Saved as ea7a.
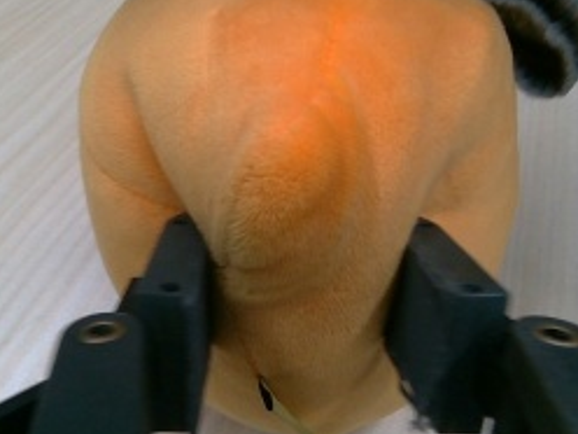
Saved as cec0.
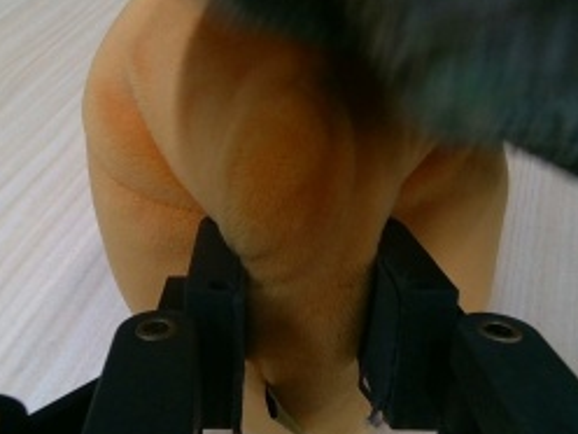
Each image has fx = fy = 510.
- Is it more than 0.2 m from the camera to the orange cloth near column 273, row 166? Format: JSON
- {"value": false}
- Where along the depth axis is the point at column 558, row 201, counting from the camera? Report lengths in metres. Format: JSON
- {"value_m": 0.233}
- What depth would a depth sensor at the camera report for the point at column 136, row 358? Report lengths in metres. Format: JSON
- {"value_m": 0.063}
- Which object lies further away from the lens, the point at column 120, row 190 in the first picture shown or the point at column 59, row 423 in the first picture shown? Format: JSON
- {"value": "point at column 120, row 190 in the first picture shown"}
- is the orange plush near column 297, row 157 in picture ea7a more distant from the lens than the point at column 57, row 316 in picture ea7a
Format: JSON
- {"value": false}
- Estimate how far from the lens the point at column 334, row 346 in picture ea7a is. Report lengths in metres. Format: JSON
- {"value_m": 0.089}
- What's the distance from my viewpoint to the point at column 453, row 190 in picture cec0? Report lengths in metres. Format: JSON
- {"value_m": 0.116}
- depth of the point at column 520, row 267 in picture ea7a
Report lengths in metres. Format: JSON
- {"value_m": 0.215}
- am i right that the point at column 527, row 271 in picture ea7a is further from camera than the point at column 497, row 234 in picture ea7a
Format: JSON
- {"value": true}
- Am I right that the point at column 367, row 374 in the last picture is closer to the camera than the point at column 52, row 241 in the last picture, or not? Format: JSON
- {"value": true}
